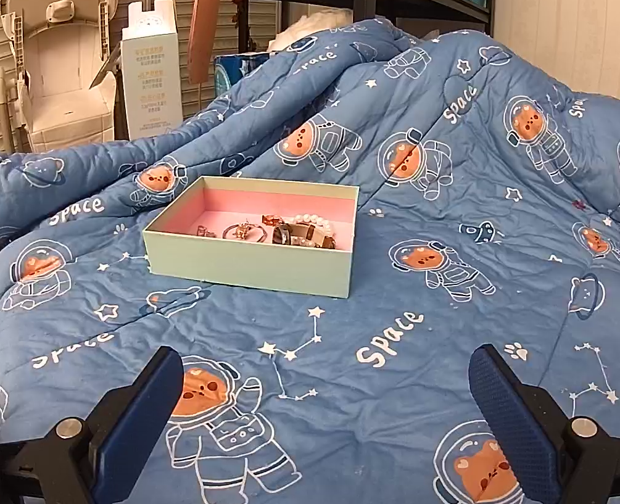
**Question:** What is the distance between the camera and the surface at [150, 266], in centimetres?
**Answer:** approximately 36.0 centimetres

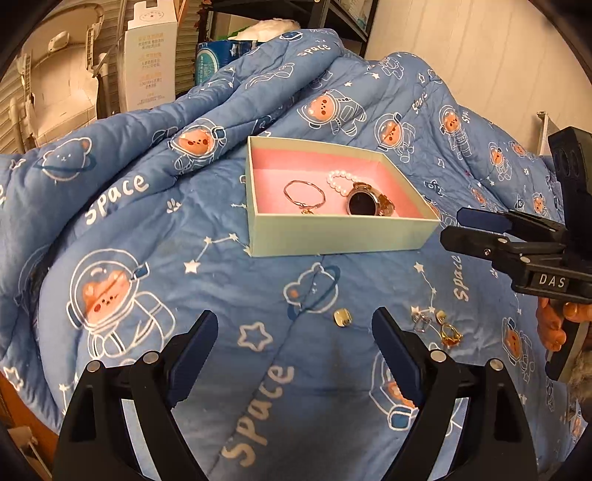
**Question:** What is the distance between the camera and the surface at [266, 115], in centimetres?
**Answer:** approximately 28.5 centimetres

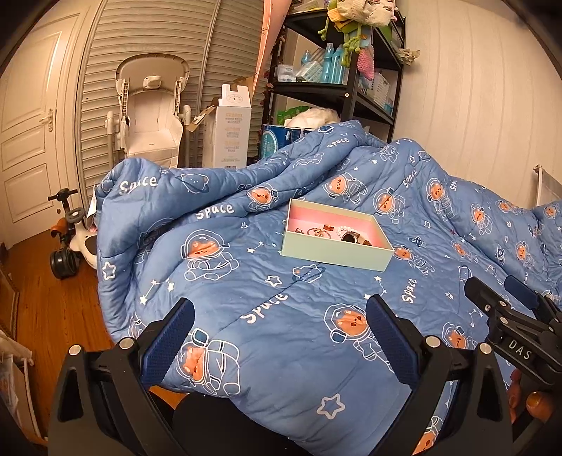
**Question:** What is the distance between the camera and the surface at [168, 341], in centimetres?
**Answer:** approximately 7.7 centimetres

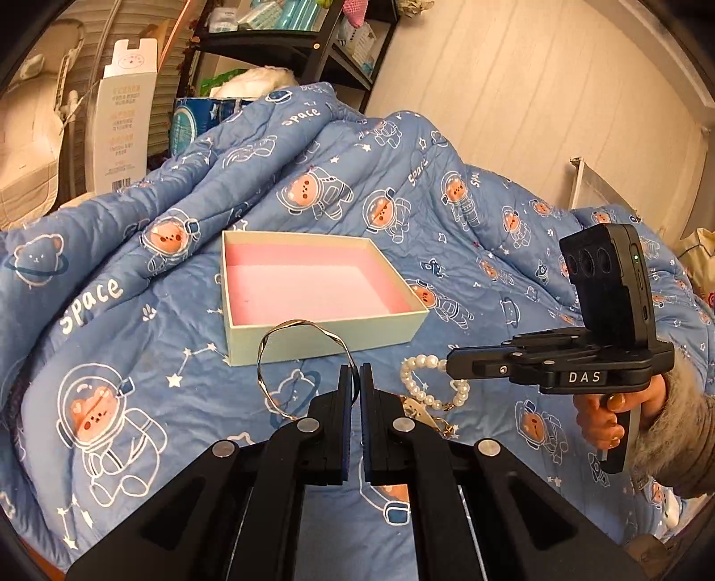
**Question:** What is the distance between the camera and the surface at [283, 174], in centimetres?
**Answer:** approximately 41.2 centimetres

